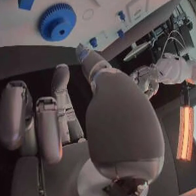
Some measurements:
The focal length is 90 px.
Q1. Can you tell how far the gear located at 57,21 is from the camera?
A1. 10.6 centimeters.

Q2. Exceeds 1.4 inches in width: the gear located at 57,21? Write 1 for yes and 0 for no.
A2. 1

